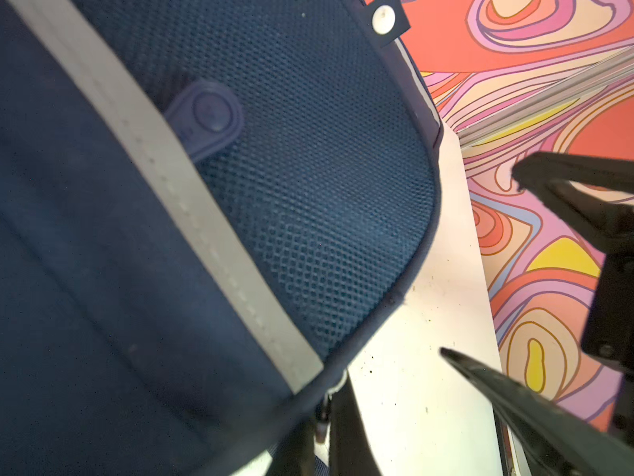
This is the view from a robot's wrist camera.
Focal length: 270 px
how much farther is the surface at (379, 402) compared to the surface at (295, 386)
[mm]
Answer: 200 mm
